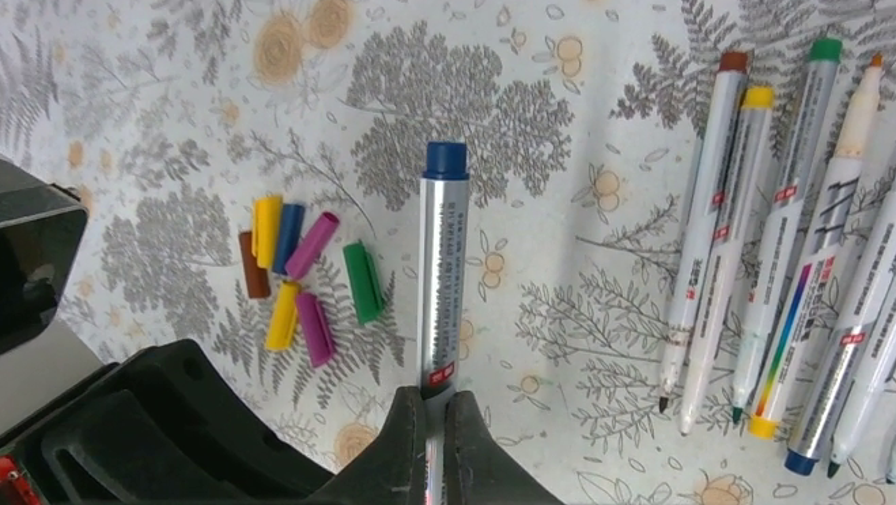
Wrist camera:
L/R offset to the green cap at column 828, row 46 from the tips? 0.128 m to the right
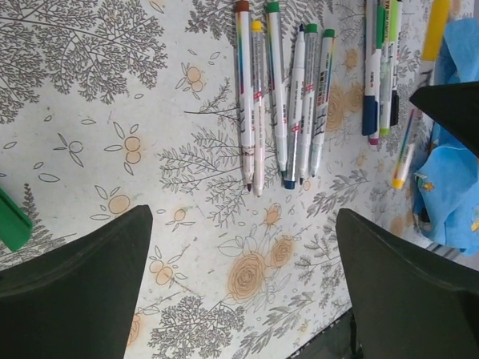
L/R offset to the green cap at column 273, row 6 from the tips? 0.018 m to the right
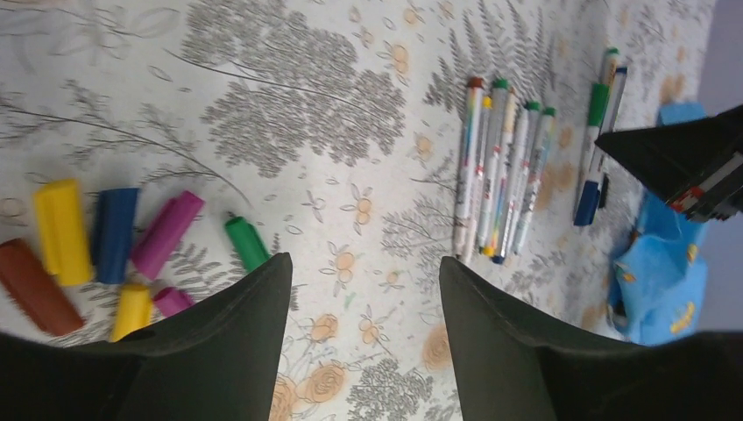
L/R offset to the pen at column 465, row 181 from the tips? 0.069 m to the right
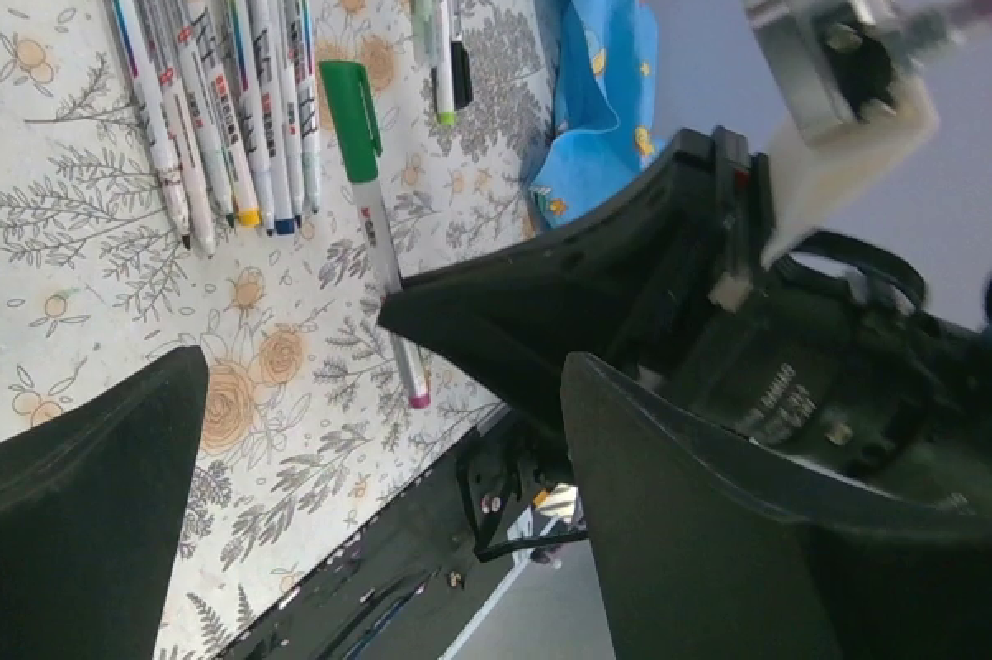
L/R offset to the blue cloth at column 606, row 147 from the tips? 0.159 m to the right
